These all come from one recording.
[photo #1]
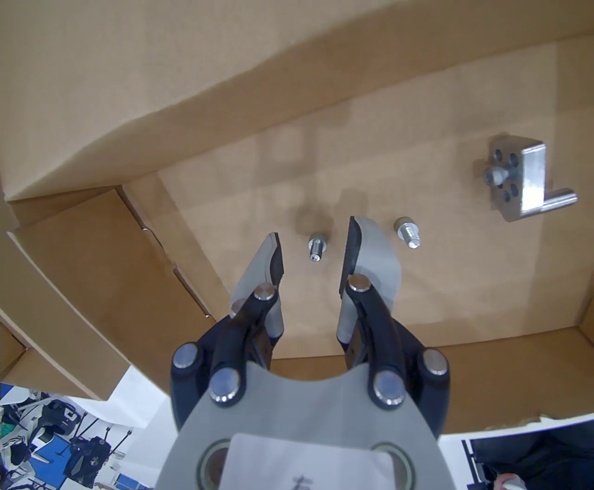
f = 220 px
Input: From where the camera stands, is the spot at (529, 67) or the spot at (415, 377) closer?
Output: The spot at (415, 377)
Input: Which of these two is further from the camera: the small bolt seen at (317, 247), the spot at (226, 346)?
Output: The small bolt seen at (317, 247)
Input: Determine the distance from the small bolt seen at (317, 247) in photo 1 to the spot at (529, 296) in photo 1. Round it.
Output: 15 cm
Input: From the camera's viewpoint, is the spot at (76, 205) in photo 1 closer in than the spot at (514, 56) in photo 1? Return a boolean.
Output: False
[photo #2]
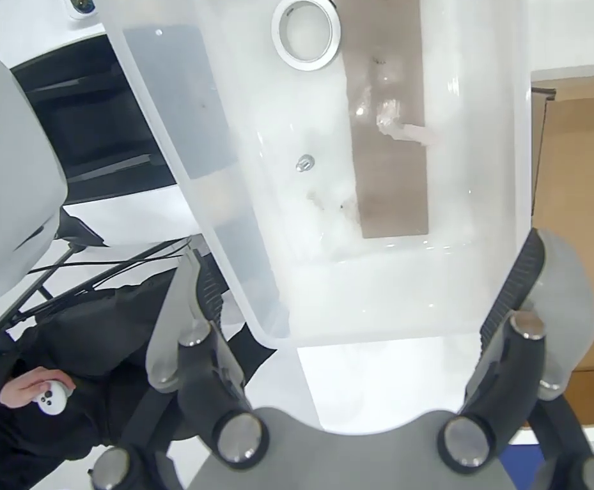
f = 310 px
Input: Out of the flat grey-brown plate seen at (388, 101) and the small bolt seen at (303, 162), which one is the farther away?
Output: The small bolt
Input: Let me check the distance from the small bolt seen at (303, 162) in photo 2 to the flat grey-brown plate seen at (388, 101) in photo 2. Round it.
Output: 9 cm
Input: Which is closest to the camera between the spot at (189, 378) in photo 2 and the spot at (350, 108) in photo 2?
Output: The spot at (189, 378) in photo 2
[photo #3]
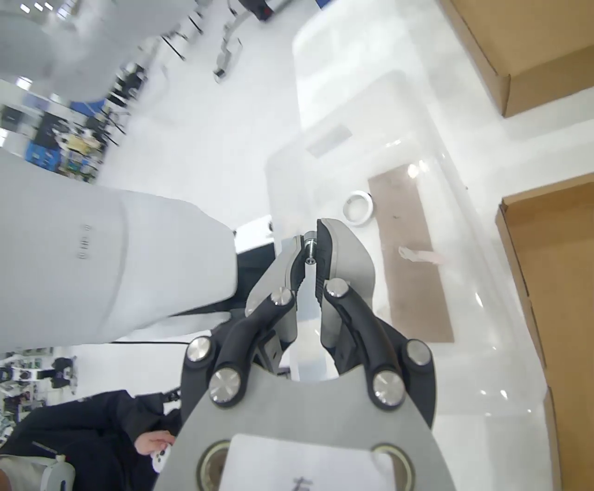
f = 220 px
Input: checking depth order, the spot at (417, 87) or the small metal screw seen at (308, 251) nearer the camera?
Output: The small metal screw seen at (308, 251)
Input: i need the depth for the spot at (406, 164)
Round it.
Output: 29 cm
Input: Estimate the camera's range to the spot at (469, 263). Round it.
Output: 24 cm
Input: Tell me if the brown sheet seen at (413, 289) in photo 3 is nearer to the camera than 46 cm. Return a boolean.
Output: True
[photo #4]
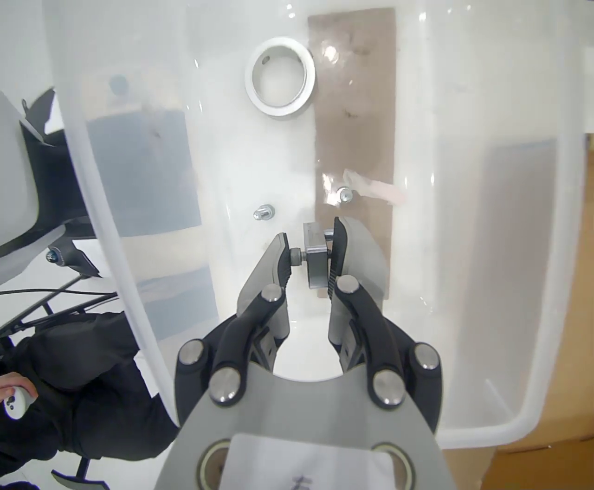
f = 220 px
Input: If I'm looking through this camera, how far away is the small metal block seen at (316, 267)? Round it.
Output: 12 cm
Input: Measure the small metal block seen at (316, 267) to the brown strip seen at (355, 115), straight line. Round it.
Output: 12 cm
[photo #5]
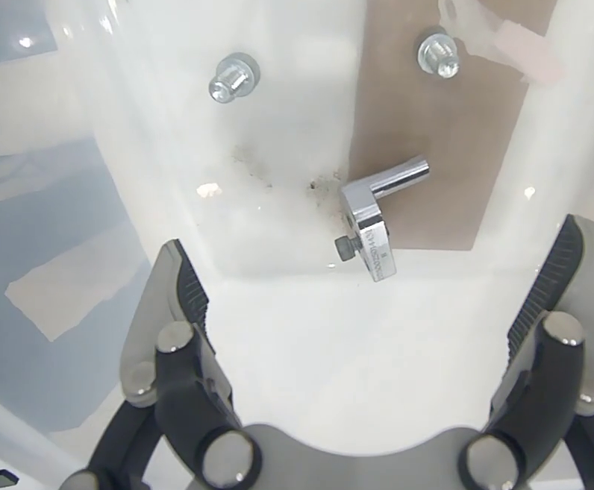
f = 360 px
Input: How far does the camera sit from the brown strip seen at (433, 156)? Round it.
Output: 14 cm
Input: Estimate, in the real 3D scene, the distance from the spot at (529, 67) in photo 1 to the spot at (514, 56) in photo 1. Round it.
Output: 1 cm
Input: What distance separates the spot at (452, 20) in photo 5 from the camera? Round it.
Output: 10 cm
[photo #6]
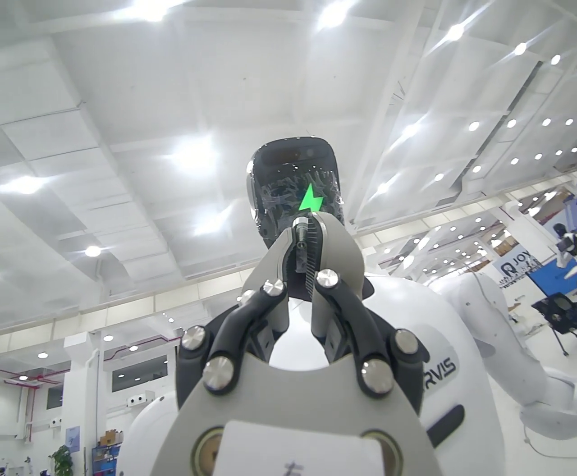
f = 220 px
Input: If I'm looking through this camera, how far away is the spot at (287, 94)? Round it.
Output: 329 cm
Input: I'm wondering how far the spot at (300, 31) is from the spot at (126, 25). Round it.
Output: 217 cm
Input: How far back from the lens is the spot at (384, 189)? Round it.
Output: 488 cm
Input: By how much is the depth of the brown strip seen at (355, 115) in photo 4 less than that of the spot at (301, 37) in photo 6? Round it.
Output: 268 cm
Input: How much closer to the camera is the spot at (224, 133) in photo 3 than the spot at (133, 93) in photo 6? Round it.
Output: 72 cm
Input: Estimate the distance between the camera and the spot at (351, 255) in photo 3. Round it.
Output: 10 cm
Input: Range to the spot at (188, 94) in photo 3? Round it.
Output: 255 cm
